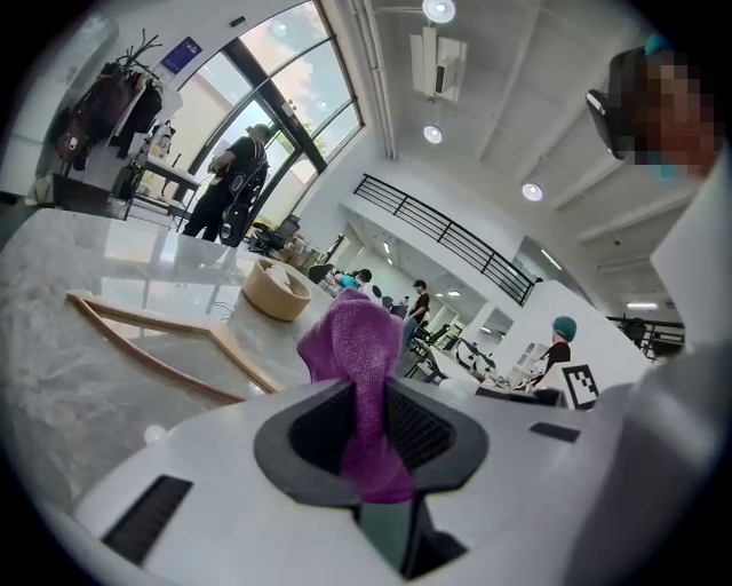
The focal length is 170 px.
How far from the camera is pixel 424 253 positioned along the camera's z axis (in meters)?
4.629

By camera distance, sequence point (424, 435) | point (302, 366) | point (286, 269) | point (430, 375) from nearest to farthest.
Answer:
point (424, 435) < point (302, 366) < point (286, 269) < point (430, 375)

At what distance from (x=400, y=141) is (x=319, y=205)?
3.701 meters

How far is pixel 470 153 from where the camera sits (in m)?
3.978

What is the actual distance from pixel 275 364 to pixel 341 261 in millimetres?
7355

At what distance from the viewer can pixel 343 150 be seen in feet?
12.795

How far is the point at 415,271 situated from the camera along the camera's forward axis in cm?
664.7

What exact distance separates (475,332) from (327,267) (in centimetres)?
427.7

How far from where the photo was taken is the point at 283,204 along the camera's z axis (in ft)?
12.293

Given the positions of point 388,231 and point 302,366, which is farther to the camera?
point 388,231

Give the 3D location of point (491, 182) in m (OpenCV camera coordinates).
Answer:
(3.936, -3.465, 4.195)

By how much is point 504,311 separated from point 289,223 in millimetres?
5873

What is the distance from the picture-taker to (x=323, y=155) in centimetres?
369.9

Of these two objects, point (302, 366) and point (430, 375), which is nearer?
point (302, 366)

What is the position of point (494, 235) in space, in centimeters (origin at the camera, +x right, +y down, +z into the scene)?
(376.6, -168.3, 425.4)

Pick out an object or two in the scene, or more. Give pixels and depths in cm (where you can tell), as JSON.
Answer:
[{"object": "counter", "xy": [104, 270]}, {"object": "cloth", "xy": [352, 340], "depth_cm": 10.3}, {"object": "rack", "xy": [109, 99]}]

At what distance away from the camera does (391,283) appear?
6.987 metres

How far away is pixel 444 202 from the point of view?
4590mm
